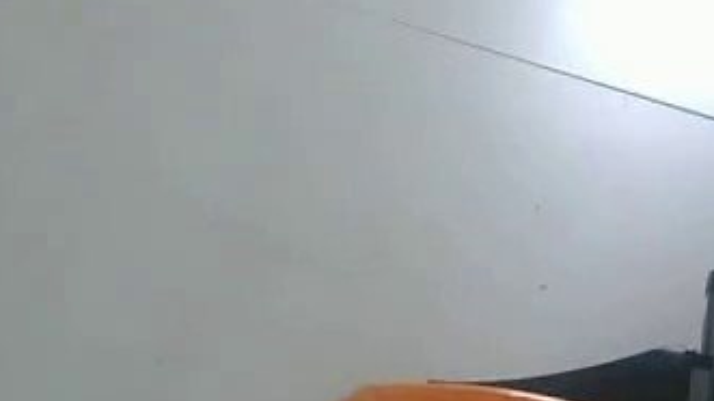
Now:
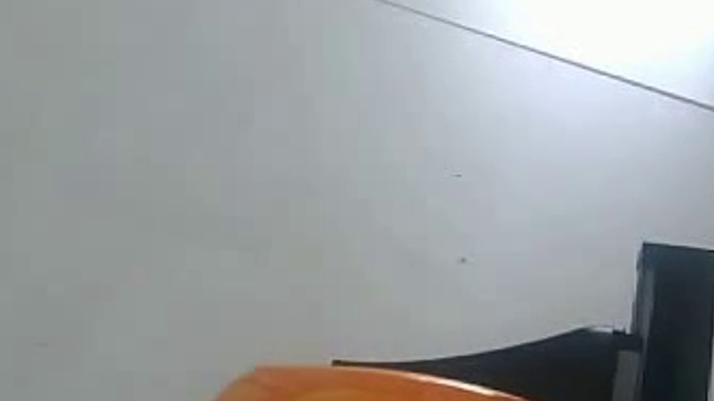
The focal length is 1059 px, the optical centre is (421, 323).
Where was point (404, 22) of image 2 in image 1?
[485, 62]
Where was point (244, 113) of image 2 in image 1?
[337, 150]
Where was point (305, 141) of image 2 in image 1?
[393, 175]
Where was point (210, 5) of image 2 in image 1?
[304, 49]
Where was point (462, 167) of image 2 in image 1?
[542, 198]
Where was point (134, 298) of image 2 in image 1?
[239, 322]
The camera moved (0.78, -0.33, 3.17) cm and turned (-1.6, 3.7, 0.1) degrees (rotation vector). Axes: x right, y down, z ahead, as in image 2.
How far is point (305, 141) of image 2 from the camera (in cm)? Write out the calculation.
Match in image 1: (393, 175)
Lens distortion: small
Corrected for the turn = (393, 175) rotated by (1.6, -3.7, -0.1) degrees = (324, 144)
Parallax in x = 324 - 305 = 19 px
Pixels from centre = 324 - 421 = -97 px
Depth = (focal length · move right - pixels from centre · move ahead) / parallax = (1059 · 0.78 - (-97) · 3.17) / 19 = (826.02 - (-307.49)) / 19 = 1133.51 / 19 = 59.7 cm
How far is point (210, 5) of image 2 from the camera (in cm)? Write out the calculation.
Match in image 1: (304, 49)
Lens distortion: small
Corrected for the turn = (304, 49) rotated by (1.6, -3.7, -0.1) degrees = (232, 15)
Parallax in x = 232 - 210 = 22 px
Pixels from centre = 232 - 421 = -189 px
Depth = (focal length · move right - pixels from centre · move ahead) / parallax = (1059 · 0.78 - (-189) · 3.17) / 22 = (826.02 - (-599.13)) / 22 = 1425.15 / 22 = 64.8 cm
